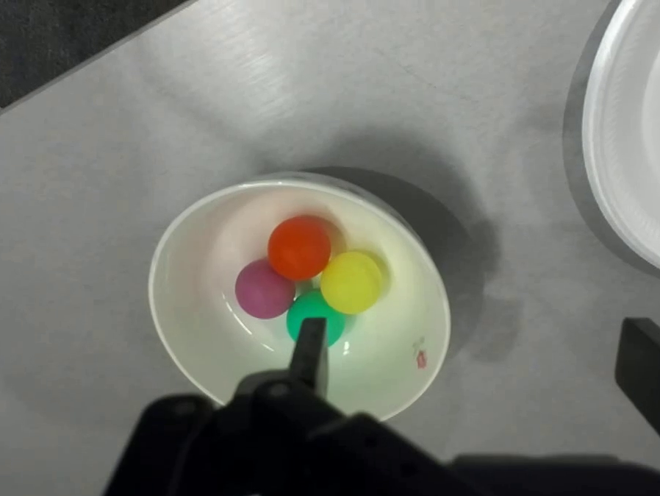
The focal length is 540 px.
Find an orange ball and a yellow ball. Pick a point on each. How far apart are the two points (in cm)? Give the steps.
Orange ball: at (300, 243), depth ≈ 33.2 cm
Yellow ball: at (352, 277), depth ≈ 33.7 cm
Gap in the image plane ≈ 3.8 cm
Depth gap = 33.7 - 33.2 = 0.5 cm
Distance = sqrt(gap in the image plane^2 + depth gap^2) = sqrt(3.8^2 + 0.5^2) = 3.8 cm
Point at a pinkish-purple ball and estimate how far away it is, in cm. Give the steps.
Location: (264, 289)
Edge pixels: (240, 273), (286, 311)
Apparent span = sqrt((286 - 240)^2 + (311 - 273)^2) = 60 px
True span ≈ 3.8 cm
Distance = focal length * true span / apparent span = 540 * 3.8 / 60 = 34.2 cm
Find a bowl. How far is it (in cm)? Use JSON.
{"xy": [225, 344], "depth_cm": 37.7}
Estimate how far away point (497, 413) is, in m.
0.432
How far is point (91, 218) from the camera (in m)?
0.391
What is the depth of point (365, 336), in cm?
38.4
